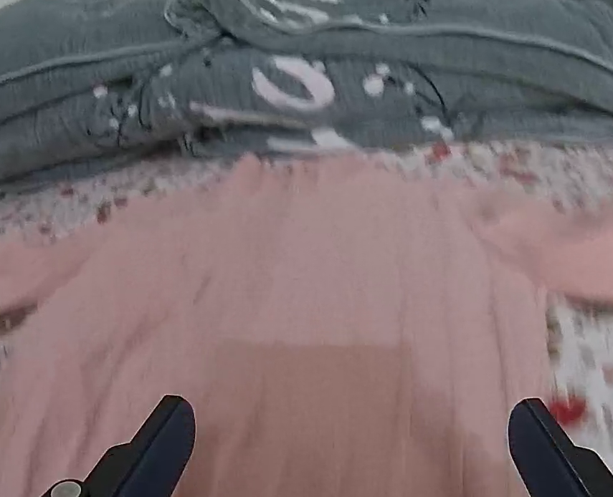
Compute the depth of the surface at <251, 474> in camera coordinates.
The depth is 175 mm.
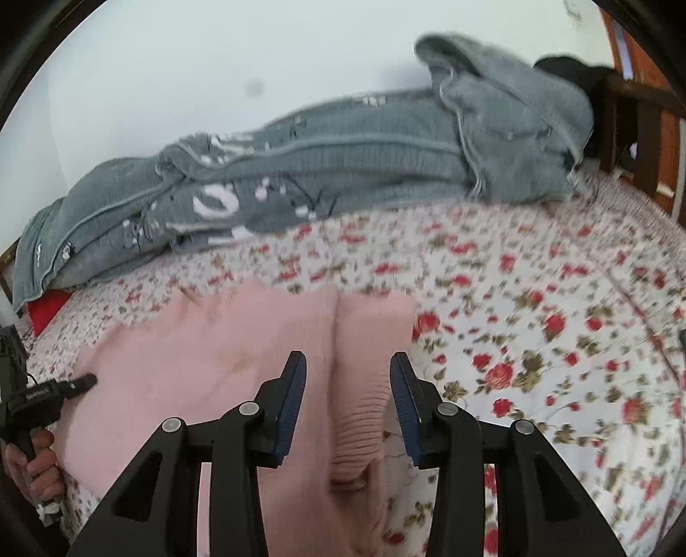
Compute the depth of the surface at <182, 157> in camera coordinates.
The depth is 421 mm.
